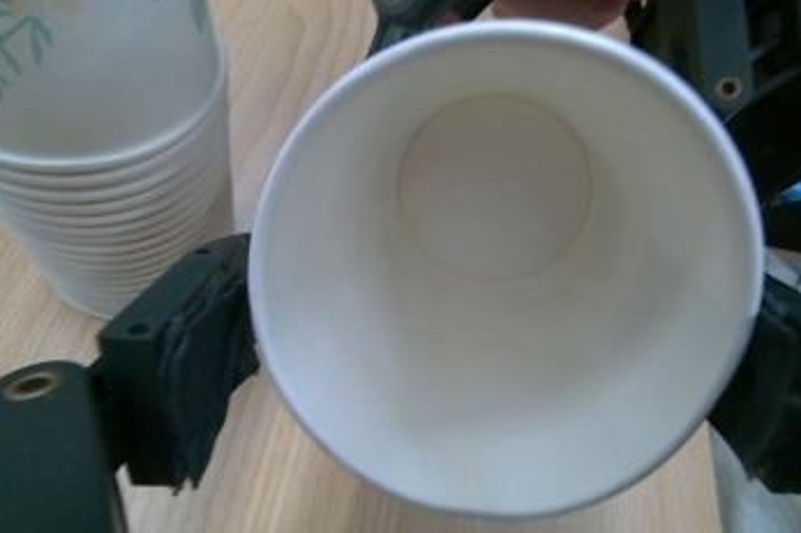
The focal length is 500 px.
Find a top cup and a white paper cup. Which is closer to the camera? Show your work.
Top cup: pixel (63, 65), depth ≈ 9.6 cm
White paper cup: pixel (506, 250), depth ≈ 13.1 cm
Comparison: 9.6 < 13.1
Closer: top cup
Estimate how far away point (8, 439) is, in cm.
5.5
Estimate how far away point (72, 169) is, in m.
0.11
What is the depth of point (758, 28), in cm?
11.1
